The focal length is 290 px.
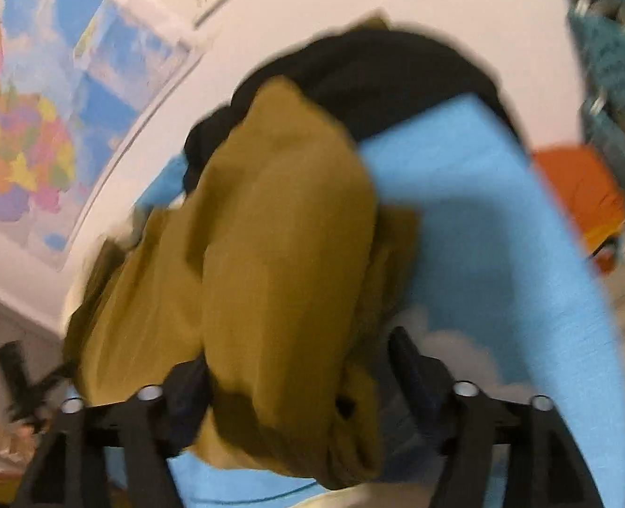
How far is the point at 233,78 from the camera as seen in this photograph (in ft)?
1.262

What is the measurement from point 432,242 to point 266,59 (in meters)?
0.382

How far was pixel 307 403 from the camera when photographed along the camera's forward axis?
7.9 centimetres

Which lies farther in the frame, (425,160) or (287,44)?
(287,44)

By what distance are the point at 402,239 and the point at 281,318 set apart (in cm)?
7.5

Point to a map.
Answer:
(37, 112)

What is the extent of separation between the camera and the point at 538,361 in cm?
8.7

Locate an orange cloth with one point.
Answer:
(582, 192)

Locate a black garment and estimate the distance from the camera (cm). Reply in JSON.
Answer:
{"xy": [380, 79], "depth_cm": 20.8}

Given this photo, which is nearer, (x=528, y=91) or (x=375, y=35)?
(x=375, y=35)

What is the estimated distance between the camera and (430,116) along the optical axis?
0.186 m

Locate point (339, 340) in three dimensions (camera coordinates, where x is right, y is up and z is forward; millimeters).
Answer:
(9, -28, 92)

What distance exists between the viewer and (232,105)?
12.12 inches

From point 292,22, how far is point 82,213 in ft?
2.164

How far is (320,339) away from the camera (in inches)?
3.53

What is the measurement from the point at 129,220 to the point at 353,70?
486 millimetres

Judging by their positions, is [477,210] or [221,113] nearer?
[477,210]

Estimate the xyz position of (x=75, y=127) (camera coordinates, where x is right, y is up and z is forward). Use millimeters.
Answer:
(-461, 253, 389)

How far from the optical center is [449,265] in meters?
0.135

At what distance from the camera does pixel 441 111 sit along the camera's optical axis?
0.181m
